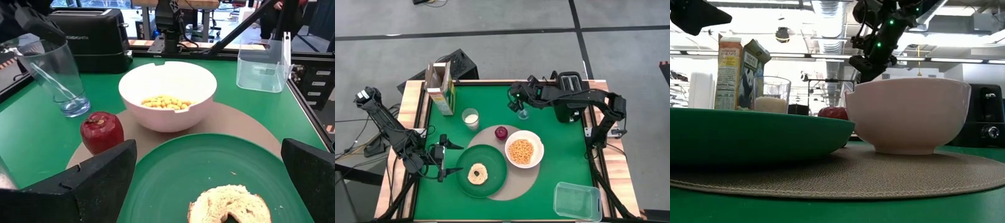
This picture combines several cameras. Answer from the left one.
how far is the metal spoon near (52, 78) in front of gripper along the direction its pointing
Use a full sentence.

Along the tool axis, the metal spoon near (52, 78) sits beyond the tool tip by 26.3 cm.

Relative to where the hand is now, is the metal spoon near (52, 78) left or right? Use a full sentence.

Relative to the end effector, the metal spoon near (52, 78) falls on the left.

